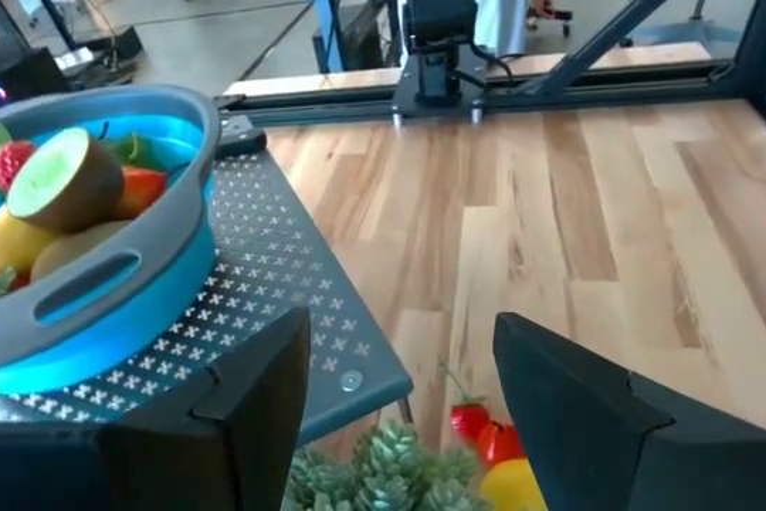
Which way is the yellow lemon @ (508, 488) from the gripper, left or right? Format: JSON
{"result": "right"}
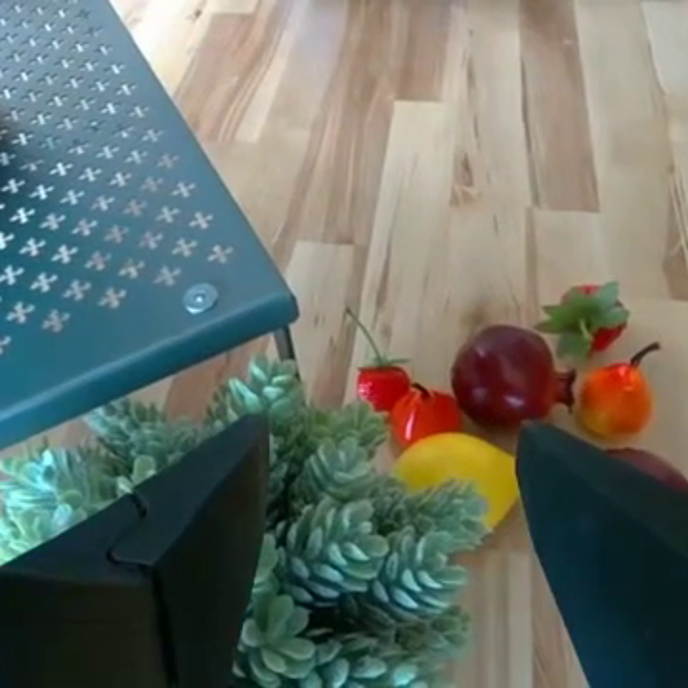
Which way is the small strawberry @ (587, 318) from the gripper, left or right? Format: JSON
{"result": "right"}
